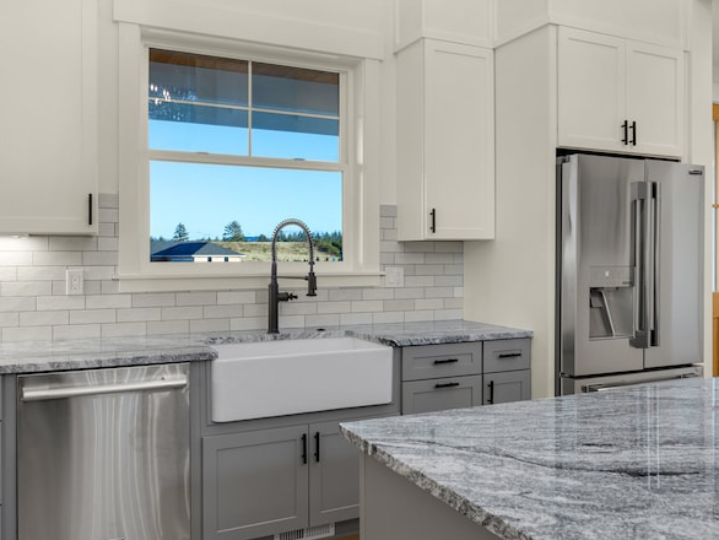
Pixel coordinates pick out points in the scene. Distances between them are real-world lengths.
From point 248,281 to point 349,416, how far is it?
927 millimetres

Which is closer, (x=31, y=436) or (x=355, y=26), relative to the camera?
(x=31, y=436)

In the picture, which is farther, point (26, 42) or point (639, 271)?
point (639, 271)

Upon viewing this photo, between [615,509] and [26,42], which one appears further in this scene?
[26,42]

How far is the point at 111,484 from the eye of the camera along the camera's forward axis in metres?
2.49

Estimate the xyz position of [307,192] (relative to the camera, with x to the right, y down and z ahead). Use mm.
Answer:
(-297, -444, 3643)

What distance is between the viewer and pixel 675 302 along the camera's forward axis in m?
3.37

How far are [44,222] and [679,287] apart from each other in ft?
10.2

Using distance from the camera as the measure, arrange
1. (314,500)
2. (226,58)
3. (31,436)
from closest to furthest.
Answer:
(31,436) → (314,500) → (226,58)

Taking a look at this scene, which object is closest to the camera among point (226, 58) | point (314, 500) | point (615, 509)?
point (615, 509)

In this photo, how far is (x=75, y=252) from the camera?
300 centimetres

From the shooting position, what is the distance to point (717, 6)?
12.1 feet

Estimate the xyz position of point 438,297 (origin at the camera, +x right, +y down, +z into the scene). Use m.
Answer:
(0.48, 0.17, 3.87)

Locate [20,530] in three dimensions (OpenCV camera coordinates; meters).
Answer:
(-1.24, 0.95, 2.36)

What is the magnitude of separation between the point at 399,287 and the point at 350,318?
357mm

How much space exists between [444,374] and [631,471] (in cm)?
201

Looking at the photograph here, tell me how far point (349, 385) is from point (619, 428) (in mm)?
1608

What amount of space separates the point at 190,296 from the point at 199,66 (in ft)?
3.99

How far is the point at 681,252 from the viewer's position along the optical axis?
11.1ft

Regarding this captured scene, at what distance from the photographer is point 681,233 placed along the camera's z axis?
3.38 metres

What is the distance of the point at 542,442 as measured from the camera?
4.29 feet

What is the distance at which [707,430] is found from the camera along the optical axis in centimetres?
139

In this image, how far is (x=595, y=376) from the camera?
3.20 metres
